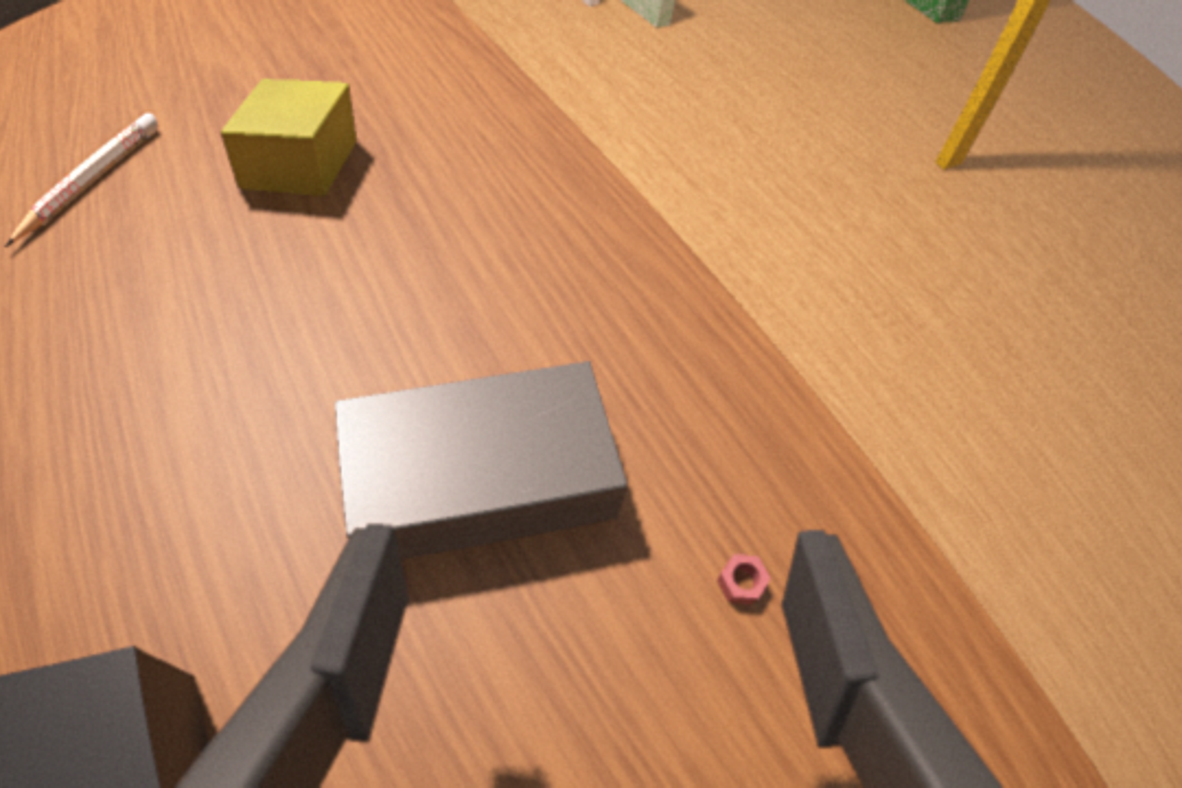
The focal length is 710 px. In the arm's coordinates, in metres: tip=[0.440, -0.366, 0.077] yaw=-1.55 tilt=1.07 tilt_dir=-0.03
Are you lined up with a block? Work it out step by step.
Block: at (480, 458)
Going straight down, the gripper lands at: (570, 646)
Error right in the image ~ -0.027 m
Error up in the image ~ 0.045 m
Image right, in the arm's axes = (cos(yaw), sin(yaw)) = (cos(-1.55), sin(-1.55)) = (0.021, -1.000)
Image up, in the arm's axes = (-sin(yaw), cos(yaw)) = (1.000, 0.021)
Move = error right * image right + error up * image up = -0.027 * (0.021, -1.000) + 0.045 * (1.000, 0.021) = (0.044, 0.028) m
New position = tip + move = (0.440, -0.366) + (0.044, 0.028) = (0.484, -0.338) m
Distance to move = sqrt(0.044**2 + 0.028**2) = 0.052 m
Lined up (within 0.02 m)? 0.052 >= 0.02, so no
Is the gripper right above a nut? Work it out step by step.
Nut: at (751, 570)
Going straight down, the gripper lands at: (570, 646)
Error right in the image ~ 0.052 m
Error up in the image ~ 0.023 m
Image right, in the arm's axes = (cos(yaw), sin(yaw)) = (cos(-1.55), sin(-1.55)) = (0.021, -1.000)
Image up, in the arm's axes = (-sin(yaw), cos(yaw)) = (1.000, 0.021)
Move = error right * image right + error up * image up = 0.052 * (0.021, -1.000) + 0.023 * (1.000, 0.021) = (0.024, -0.052) m
New position = tip + move = (0.440, -0.366) + (0.024, -0.052) = (0.464, -0.418) m
Distance to move = sqrt(0.024**2 + (-0.052)**2) = 0.057 m
Lined up (within 0.02 m)? 0.057 >= 0.02, so no
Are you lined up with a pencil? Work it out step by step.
Pencil: at (86, 176)
Going straight down, the gripper lands at: (570, 646)
Error right in the image ~ -0.235 m
Error up in the image ~ 0.178 m
Image right, in the arm's axes = (cos(yaw), sin(yaw)) = (cos(-1.55), sin(-1.55)) = (0.021, -1.000)
Image up, in the arm's axes = (-sin(yaw), cos(yaw)) = (1.000, 0.021)
Move = error right * image right + error up * image up = -0.235 * (0.021, -1.000) + 0.178 * (1.000, 0.021) = (0.173, 0.239) m
New position = tip + move = (0.440, -0.366) + (0.173, 0.239) = (0.613, -0.127) m
Distance to move = sqrt(0.173**2 + 0.239**2) = 0.295 m
Lined up (within 0.02 m)? 0.295 >= 0.02, so no
